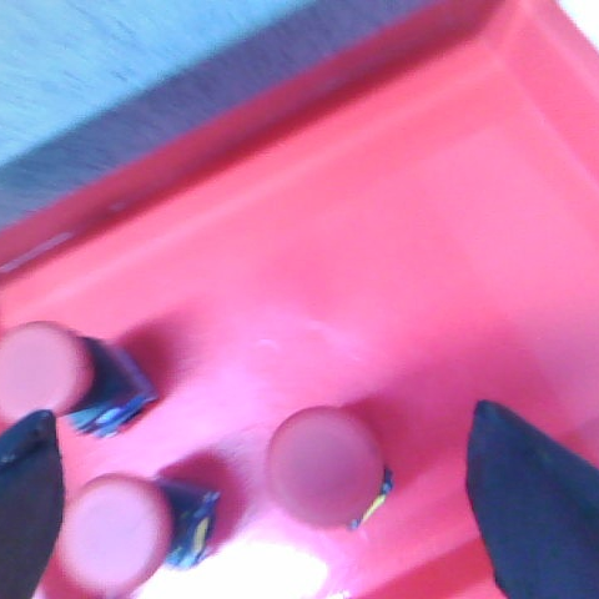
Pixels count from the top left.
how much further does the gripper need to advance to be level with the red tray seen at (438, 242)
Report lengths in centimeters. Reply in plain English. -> Something like 18.0 cm.
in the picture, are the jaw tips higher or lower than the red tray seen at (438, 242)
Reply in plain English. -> In the picture, the jaw tips appear lower than the red tray seen at (438, 242).
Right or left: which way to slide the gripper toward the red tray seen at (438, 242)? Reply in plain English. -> Hmm, right.
